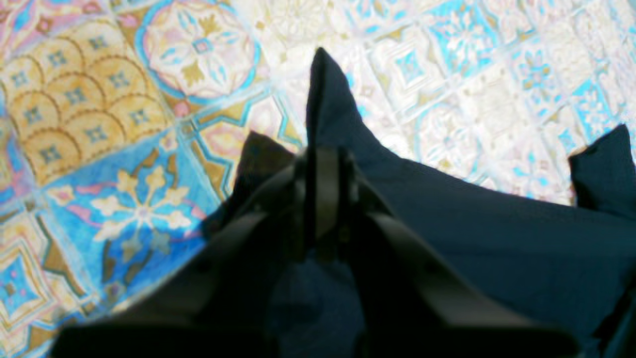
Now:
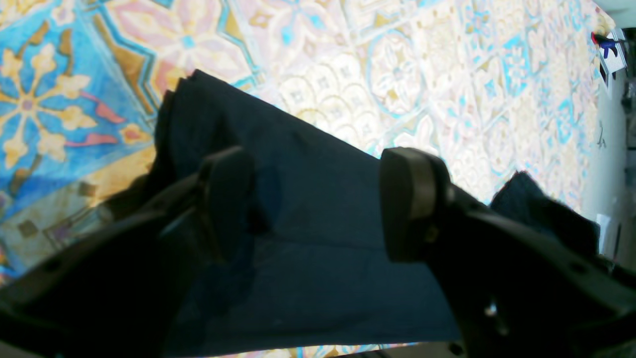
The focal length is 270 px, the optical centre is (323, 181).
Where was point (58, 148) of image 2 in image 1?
[164, 244]
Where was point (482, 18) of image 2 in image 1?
[542, 71]
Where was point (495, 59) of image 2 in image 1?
[567, 109]
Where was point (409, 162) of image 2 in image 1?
moved
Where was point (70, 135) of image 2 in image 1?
[173, 233]
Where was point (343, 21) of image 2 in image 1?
[387, 106]
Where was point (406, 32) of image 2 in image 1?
[453, 102]
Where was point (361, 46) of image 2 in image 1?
[407, 124]
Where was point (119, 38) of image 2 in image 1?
[209, 155]
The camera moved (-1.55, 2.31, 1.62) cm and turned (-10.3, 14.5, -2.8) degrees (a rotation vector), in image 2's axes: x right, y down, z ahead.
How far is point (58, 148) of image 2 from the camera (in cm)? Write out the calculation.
Same point in image 1: (164, 244)
Lens distortion: small
Corrected for the turn = (164, 244) rotated by (10.3, -14.5, 2.8) degrees = (57, 191)
Disparity in y = 191 − 148 = 43 px
Pixels from centre = 191 − 181 = 10 px
Depth = (focal length × move down − pixels from centre × move ahead) / disparity = (270 × 2.31 − 10 × 1.62) / 43 = (623.7 − 16.2) / 43 = 607.5 / 43 = 14.1 cm
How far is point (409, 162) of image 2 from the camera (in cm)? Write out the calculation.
Same point in image 1: it moved, so can't triangulate
Estimated depth ≈ 8.1 cm
